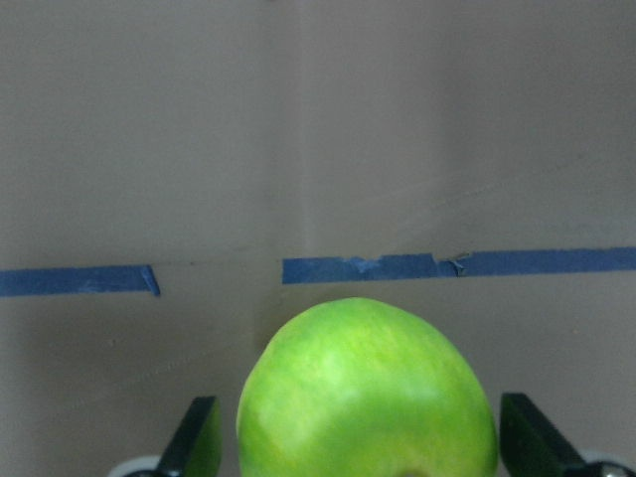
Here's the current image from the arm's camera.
whether the surface at (362, 441) is farther from the viewer than the surface at (211, 301)
Reply YES or NO.
Answer: NO
how far away is the surface at (23, 407) from the camera in this shot
Report lengths in centimetres. Just the number.
Answer: 17.7
what depth is the surface at (581, 340) at
Report lengths in centimetres. Just the number.
Answer: 19.3
From the surface at (581, 340), how far is the surface at (211, 301), in centimetres? Just the number.
Answer: 15.3
Estimate the distance between the camera and the surface at (215, 339). Report lengths in centimetres. Just the number.
Answer: 18.0
From the surface at (23, 407), how far is the surface at (362, 441), in centimetres? Just the number.
Answer: 13.4
